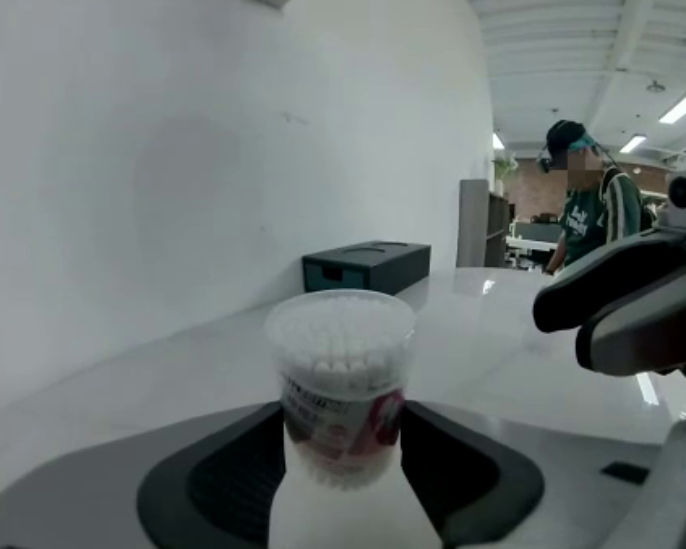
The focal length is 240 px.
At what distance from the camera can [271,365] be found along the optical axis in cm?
24.4

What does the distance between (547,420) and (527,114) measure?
206.11 inches

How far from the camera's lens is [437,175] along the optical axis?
33.90 inches

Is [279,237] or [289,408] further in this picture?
[279,237]

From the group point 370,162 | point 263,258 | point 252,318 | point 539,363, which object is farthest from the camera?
point 370,162

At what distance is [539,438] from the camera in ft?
0.436

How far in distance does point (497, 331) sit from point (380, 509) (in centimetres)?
26.6

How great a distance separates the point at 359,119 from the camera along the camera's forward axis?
511 millimetres

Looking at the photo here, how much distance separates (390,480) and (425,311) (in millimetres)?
267

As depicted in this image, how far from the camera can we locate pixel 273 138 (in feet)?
1.216

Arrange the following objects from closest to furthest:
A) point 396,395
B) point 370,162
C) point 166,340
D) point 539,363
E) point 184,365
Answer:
point 396,395, point 539,363, point 184,365, point 166,340, point 370,162

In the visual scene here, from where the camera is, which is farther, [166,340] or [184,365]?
[166,340]

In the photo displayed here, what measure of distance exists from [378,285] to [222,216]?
25.9 centimetres

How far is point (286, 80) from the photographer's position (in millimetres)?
363

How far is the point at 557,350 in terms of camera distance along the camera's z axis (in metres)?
0.227

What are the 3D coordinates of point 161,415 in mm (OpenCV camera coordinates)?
(-160, 122, 166)

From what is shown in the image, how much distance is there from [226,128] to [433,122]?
0.780m

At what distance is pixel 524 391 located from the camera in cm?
17.8

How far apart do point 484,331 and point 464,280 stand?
0.235 meters

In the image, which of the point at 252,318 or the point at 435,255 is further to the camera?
the point at 435,255

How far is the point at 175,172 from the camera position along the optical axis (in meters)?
0.275

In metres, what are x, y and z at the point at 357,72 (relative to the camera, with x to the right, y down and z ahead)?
(0.033, -0.476, 0.483)

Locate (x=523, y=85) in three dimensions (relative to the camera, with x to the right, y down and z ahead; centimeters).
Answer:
(251.6, -271.0, 249.7)
